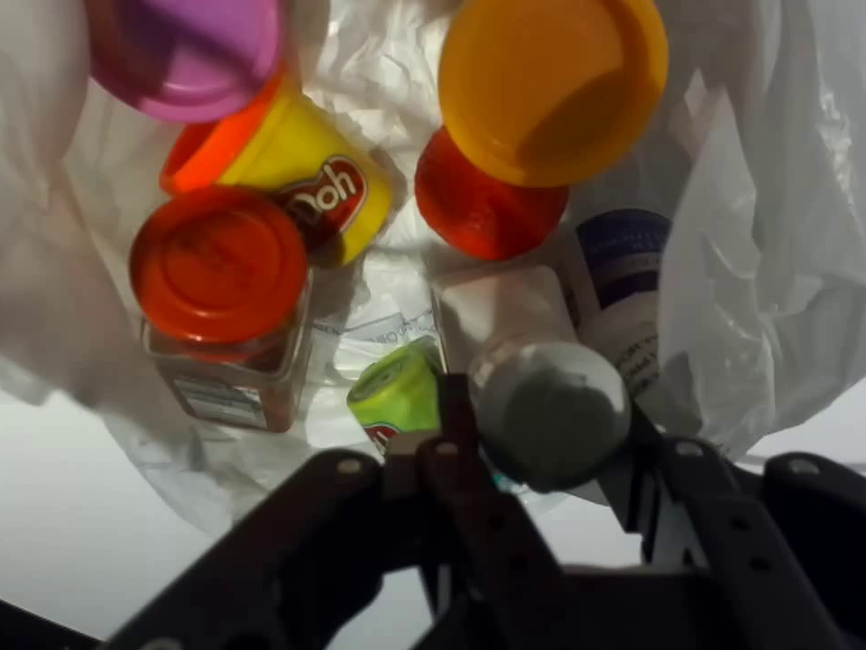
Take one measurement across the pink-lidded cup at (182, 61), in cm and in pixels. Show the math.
Actual size ≈ 4.3 cm
Edges: (90, 61), (277, 61)
Size in pixels = 277 − 90 = 187 px
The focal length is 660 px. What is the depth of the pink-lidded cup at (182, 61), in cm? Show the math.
Depth = focal length × actual size / size in pixels = 660 × 4.3 / 187 = 15.2 cm
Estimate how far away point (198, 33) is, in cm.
14.6
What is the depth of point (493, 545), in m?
0.092
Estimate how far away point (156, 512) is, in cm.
36.3
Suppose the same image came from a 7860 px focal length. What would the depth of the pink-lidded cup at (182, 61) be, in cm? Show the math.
Depth = focal length × actual size / size in pixels = 7860 × 4.3 / 187 = 180.7 cm
